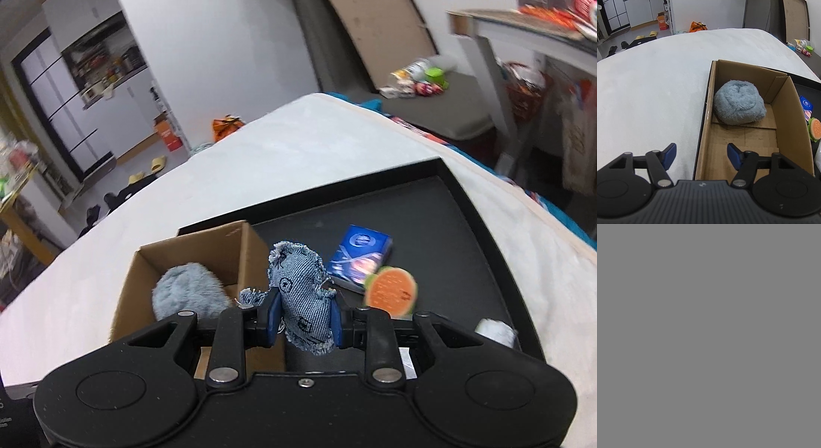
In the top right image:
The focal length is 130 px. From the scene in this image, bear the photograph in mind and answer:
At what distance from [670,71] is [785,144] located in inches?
12.41

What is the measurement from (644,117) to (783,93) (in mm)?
275

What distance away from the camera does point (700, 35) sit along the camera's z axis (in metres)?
0.465

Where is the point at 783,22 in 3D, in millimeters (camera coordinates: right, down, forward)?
(433, -514, 508)

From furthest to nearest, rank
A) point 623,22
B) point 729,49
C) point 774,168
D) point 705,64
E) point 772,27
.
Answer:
point 623,22, point 772,27, point 729,49, point 705,64, point 774,168

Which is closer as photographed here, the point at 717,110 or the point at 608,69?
the point at 717,110

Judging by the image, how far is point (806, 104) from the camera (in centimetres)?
24.3

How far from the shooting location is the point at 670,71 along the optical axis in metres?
0.326

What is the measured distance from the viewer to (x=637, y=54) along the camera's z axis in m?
0.393

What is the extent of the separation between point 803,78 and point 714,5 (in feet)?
4.118

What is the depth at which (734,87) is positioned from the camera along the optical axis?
0.198 meters

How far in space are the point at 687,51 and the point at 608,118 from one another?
311 millimetres

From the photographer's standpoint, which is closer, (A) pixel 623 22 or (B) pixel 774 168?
(B) pixel 774 168

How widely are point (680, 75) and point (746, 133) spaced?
0.705ft

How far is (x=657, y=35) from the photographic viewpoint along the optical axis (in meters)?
1.386

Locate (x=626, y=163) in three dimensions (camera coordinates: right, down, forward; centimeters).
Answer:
(-5.6, 3.5, 7.0)

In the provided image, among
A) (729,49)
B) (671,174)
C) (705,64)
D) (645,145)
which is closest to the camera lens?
(671,174)

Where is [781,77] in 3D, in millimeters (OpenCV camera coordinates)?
(126, -61, 195)

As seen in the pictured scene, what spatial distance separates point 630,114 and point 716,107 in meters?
0.191

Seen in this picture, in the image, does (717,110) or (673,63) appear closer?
(717,110)

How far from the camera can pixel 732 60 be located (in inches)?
14.06

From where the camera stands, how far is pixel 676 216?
0.119 feet

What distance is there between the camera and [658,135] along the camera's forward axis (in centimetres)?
22.3
